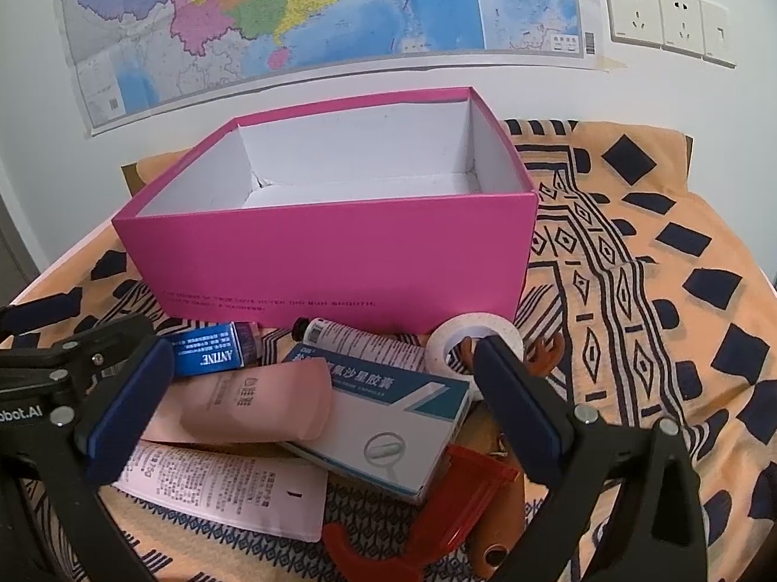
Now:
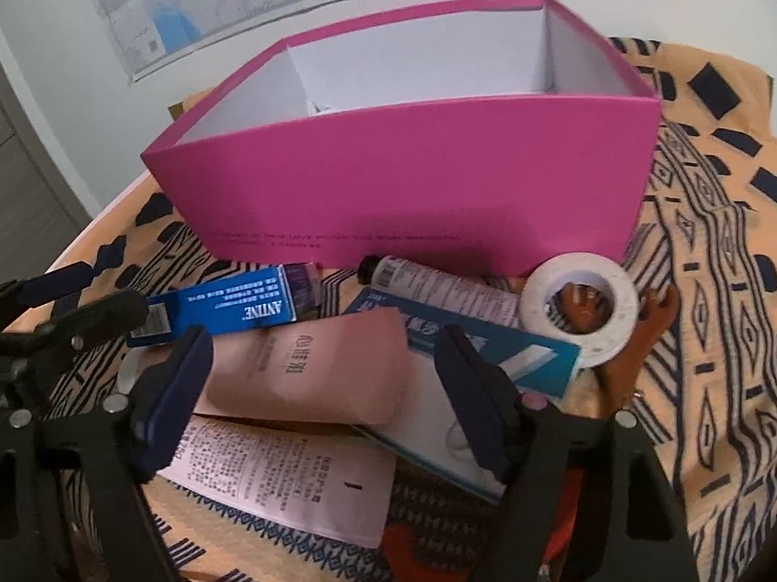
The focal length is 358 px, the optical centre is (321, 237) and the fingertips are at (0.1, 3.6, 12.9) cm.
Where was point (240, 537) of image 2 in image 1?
[202, 544]
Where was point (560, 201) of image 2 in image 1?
[457, 274]
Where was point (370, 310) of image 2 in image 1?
[302, 359]
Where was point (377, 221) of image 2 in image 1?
[309, 290]
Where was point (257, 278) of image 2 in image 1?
[212, 332]
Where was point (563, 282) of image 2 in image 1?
[462, 336]
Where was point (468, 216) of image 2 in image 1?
[382, 286]
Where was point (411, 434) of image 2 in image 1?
[337, 449]
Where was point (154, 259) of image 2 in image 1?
[110, 312]
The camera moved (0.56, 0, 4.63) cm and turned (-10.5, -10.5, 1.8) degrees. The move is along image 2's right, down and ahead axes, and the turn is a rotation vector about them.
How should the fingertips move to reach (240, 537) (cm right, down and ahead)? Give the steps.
In image 1: (202, 544)
Lens distortion: too large to triangulate
Depth ≈ 11.6 cm
Right of the camera ≈ -3.6 cm
Down from the camera ≈ 13.6 cm
From the fingertips = (right, down, depth) - fingertips = (-3.6, 13.6, 11.6) - (0.1, 3.6, 12.9) = (-3.7, 10.0, -1.3) cm
Between the fingers? no
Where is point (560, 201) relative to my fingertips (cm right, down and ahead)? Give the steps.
In image 1: (457, 274)
Lens distortion: too large to triangulate
Depth ≈ 13.2 cm
Right of the camera ≈ 10.6 cm
Down from the camera ≈ -1.6 cm
From the fingertips = (right, down, depth) - fingertips = (10.6, -1.6, 13.2) - (0.1, 3.6, 12.9) = (10.5, -5.2, 0.3) cm
Between the fingers? no
